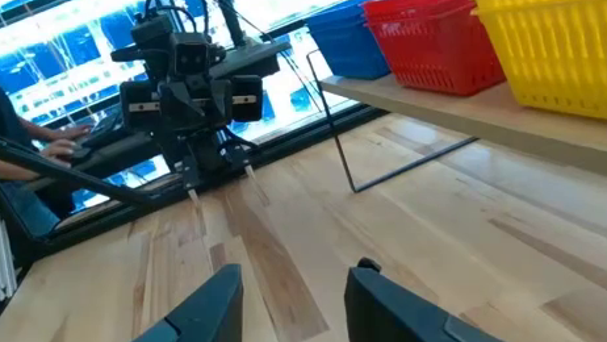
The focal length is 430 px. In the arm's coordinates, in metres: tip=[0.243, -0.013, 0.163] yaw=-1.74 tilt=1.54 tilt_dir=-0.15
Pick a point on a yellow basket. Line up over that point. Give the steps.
Yellow basket: pixel (577, 21)
Where the gripper would land: below the picture
Error right in the picture ≈ 0.131 m
Error up in the picture ≈ 0.090 m
Picture right, in the arm's axes = (cos(yaw), sin(yaw)) = (cos(-1.74), sin(-1.74)) = (-0.168, -0.986)
Picture up, in the arm's axes = (-sin(yaw), cos(yaw)) = (0.986, -0.168)
Move = error right × picture right + error up × picture up = 0.131 × (-0.168, -0.986) + 0.090 × (0.986, -0.168) = (0.067, -0.144) m
Target = tip + move = (0.243, -0.013) + (0.067, -0.144) = (0.310, -0.157) m
Distance to move = √(0.067² + (-0.144)²) = 0.159 m
Lined up to begin with (within 0.02 m)? 0.159 ≥ 0.02, so no
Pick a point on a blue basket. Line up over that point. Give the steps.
Blue basket: pixel (343, 37)
Where the gripper would land: below the picture
Error right in the picture ≈ 0.088 m
Error up in the picture ≈ 0.363 m
Picture right, in the arm's axes = (cos(yaw), sin(yaw)) = (cos(-1.74), sin(-1.74)) = (-0.168, -0.986)
Picture up, in the arm's axes = (-sin(yaw), cos(yaw)) = (0.986, -0.168)
Move = error right × picture right + error up × picture up = 0.088 × (-0.168, -0.986) + 0.363 × (0.986, -0.168) = (0.343, -0.148) m
Target = tip + move = (0.243, -0.013) + (0.343, -0.148) = (0.586, -0.161) m
Distance to move = √(0.343² + (-0.148)²) = 0.374 m
Lined up to begin with (within 0.02 m)? 0.374 ≥ 0.02, so no
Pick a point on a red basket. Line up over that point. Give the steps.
Red basket: pixel (427, 29)
Where the gripper would land: below the picture
Error right in the picture ≈ 0.112 m
Error up in the picture ≈ 0.200 m
Picture right, in the arm's axes = (cos(yaw), sin(yaw)) = (cos(-1.74), sin(-1.74)) = (-0.168, -0.986)
Picture up, in the arm's axes = (-sin(yaw), cos(yaw)) = (0.986, -0.168)
Move = error right × picture right + error up × picture up = 0.112 × (-0.168, -0.986) + 0.200 × (0.986, -0.168) = (0.178, -0.144) m
Target = tip + move = (0.243, -0.013) + (0.178, -0.144) = (0.421, -0.157) m
Distance to move = √(0.178² + (-0.144)²) = 0.229 m
Lined up to begin with (within 0.02 m)? 0.229 ≥ 0.02, so no
